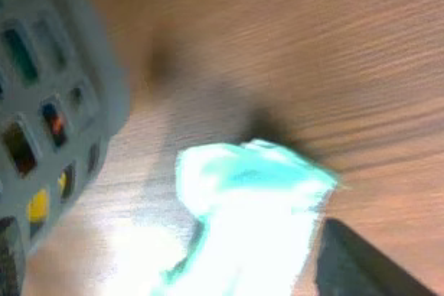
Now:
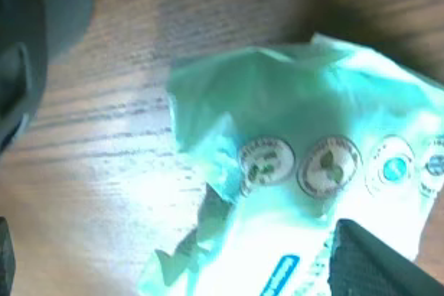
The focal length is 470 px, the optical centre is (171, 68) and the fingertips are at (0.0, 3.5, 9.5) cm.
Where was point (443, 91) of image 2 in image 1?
[322, 172]
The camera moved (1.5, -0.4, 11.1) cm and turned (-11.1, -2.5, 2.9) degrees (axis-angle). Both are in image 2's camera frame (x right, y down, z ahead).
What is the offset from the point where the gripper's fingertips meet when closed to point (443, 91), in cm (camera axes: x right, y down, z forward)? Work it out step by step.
Match in image 1: (322, 172)
Lens distortion: small
Without the rotation = (322, 172) rotated by (11.1, 2.5, -2.9) degrees = (344, 72)
Parallax in x = 344 - 443 = -99 px
Pixels from centre = 344 - 171 = 173 px
Depth = (focal length * move right - pixels from centre * move ahead) / parallax = (470 * 1.5 - 173 * 11.1) / (-99) = (705 - 1920.3) / (-99) = -1215.3 / (-99) = 12.3 cm
Right of the camera = (x - centre x) * depth / focal length = (443 - 171) * 12.3 / 470 = 7.1 cm
Down from the camera = (y - centre y) * depth / focal length = (91 - 68) * 12.3 / 470 = 0.6 cm
From the fingertips = (right, down, depth) - fingertips = (7.1, 0.6, 12.3) - (0.0, 3.5, 9.5) = (7.1, -2.9, 2.8) cm
Between the fingers? no
